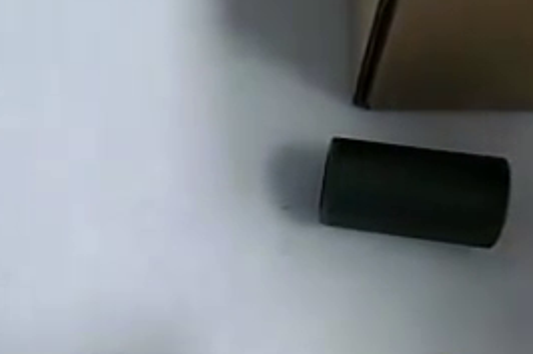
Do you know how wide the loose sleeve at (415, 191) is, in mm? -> The loose sleeve at (415, 191): about 18 millimeters.
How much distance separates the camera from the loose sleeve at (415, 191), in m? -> 0.178 meters, roughly.
